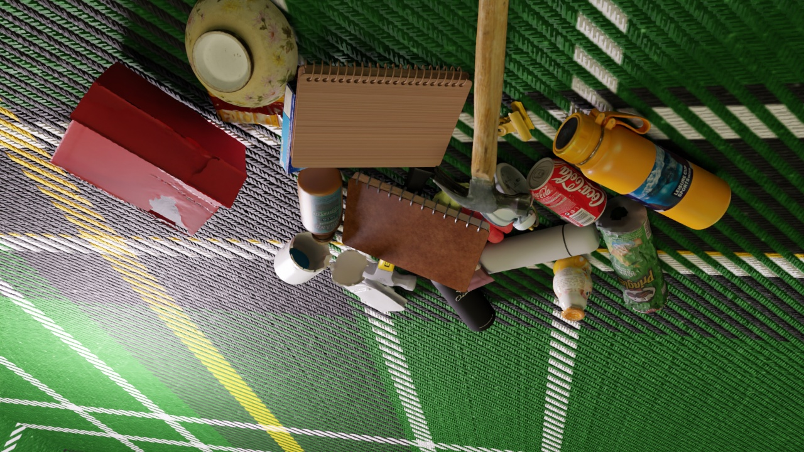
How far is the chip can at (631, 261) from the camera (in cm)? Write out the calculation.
Edges: (614, 196), (652, 312)
Real size across the view ≈ 18.8 cm
Size in the image = sqrt((652 - 614)^2 + (312 - 196)^2) = 122 px
Focal length ≈ 580 px
Depth = focal length * real size / size in the image = 580 * 18.8 / 122 = 89.4 cm
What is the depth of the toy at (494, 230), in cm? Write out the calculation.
Edges: (434, 195), (510, 232)
Real size across the view ≈ 13.0 cm
Size in the image = sqrt((510 - 434)^2 + (232 - 195)^2) = 85 px
Depth = focal length * real size / size in the image = 580 * 13.0 / 85 = 88.7 cm
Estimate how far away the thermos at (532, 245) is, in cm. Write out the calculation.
Edges: (480, 260), (599, 233)
Real size across the view ≈ 19.7 cm
Size in the image = sqrt((599 - 480)^2 + (260 - 233)^2) = 122 px
Depth = focal length * real size / size in the image = 580 * 19.7 / 122 = 93.7 cm
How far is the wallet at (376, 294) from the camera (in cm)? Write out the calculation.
Edges: (355, 284), (403, 310)
Real size across the view ≈ 10.8 cm
Size in the image = sqrt((403 - 355)^2 + (310 - 284)^2) = 55 px
Depth = focal length * real size / size in the image = 580 * 10.8 / 55 = 113.9 cm
